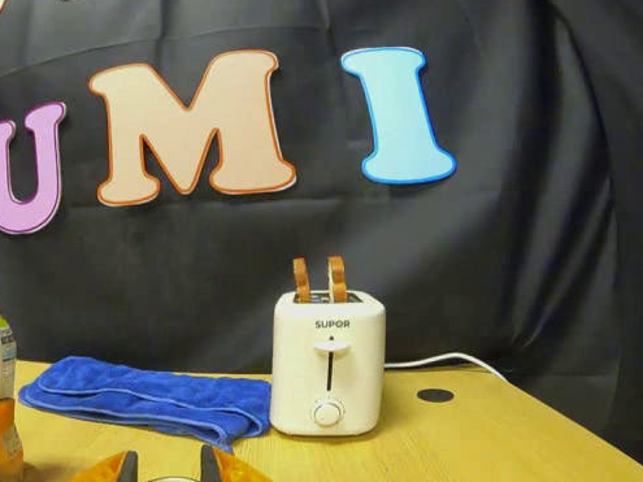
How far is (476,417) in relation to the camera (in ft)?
1.547

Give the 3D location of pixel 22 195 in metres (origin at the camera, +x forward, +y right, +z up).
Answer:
(0.735, -0.641, 0.131)

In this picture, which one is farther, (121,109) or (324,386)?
(121,109)

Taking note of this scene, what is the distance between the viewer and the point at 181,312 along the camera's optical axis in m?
0.738

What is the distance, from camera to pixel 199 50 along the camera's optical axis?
797 mm

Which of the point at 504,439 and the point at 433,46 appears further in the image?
the point at 433,46

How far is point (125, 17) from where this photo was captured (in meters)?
0.804

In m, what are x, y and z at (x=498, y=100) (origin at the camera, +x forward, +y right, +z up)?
(0.721, 0.366, 0.301)

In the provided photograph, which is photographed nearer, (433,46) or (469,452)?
(469,452)

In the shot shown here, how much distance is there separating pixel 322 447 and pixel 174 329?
446 mm

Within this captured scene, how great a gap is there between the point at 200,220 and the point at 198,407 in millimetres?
413

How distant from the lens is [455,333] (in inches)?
27.28

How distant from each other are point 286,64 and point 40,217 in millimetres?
640

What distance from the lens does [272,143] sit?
2.502 feet

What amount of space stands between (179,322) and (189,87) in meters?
0.542

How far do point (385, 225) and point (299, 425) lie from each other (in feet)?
1.406

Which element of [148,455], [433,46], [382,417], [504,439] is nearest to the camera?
[148,455]

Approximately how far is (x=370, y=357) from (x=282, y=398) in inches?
4.29

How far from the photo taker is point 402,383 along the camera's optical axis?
630mm

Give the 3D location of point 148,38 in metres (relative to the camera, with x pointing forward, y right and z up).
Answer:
(0.787, -0.343, 0.537)

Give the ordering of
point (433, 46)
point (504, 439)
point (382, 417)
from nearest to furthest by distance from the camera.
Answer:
point (504, 439) < point (382, 417) < point (433, 46)

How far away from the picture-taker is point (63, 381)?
469mm

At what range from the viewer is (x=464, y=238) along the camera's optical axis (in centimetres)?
69.4
